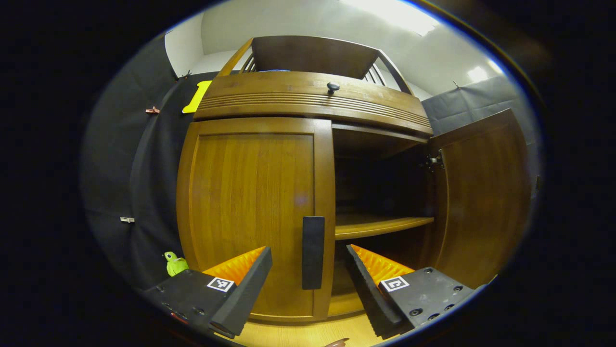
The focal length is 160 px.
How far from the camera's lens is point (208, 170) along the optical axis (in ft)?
0.716

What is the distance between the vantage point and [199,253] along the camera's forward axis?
188mm

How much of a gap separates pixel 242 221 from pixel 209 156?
0.134 meters

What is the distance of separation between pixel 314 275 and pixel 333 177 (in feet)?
0.596

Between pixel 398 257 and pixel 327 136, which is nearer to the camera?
pixel 327 136

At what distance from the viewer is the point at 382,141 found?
0.343m

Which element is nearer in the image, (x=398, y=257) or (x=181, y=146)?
(x=398, y=257)

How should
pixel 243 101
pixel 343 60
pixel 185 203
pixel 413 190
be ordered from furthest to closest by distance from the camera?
pixel 343 60 → pixel 413 190 → pixel 243 101 → pixel 185 203

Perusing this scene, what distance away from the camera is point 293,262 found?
21.0 centimetres

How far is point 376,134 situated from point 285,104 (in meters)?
0.198

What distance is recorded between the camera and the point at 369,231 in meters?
0.258

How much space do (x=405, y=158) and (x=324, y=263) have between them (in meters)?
0.420

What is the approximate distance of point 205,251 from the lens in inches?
7.55

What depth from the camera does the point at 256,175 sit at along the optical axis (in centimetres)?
22.9

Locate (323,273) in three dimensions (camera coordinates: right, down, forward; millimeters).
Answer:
(28, 188, 209)

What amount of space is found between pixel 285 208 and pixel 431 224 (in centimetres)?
37.1

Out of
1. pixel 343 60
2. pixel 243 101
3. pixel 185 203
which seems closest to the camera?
pixel 185 203

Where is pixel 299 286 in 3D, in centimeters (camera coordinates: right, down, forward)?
(-1.4, 21.8, 20.2)

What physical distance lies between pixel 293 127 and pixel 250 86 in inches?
6.22

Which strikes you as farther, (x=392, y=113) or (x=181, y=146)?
(x=181, y=146)

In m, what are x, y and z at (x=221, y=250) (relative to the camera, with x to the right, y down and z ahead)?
(-0.142, 0.141, 0.198)

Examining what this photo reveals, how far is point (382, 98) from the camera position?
29.6 cm

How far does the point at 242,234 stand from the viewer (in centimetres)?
21.0
